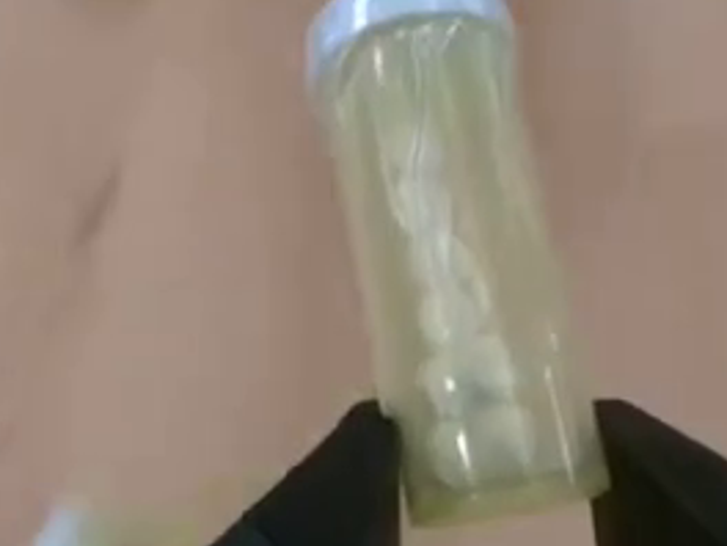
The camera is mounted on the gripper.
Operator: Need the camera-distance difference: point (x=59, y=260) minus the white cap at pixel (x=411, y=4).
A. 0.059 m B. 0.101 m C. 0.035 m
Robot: B
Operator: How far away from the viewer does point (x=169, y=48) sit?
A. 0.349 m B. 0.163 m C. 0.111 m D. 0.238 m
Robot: D
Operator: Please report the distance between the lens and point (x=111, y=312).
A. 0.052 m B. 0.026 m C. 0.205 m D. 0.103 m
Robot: C
